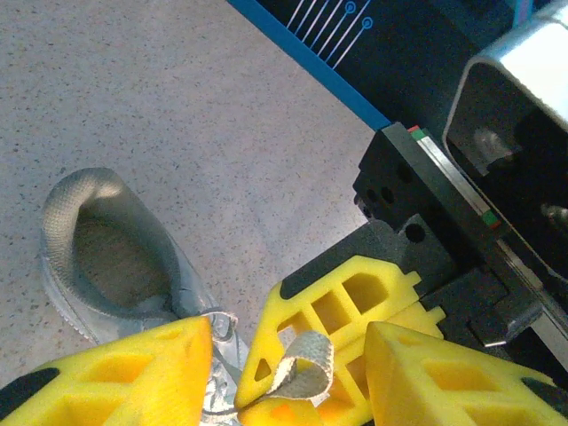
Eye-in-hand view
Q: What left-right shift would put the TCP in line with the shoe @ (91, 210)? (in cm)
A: That's 12.4 cm to the left.
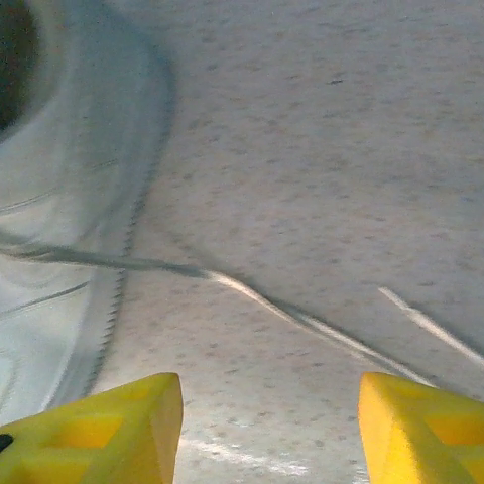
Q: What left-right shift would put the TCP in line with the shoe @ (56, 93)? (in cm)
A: That's 8.4 cm to the left.
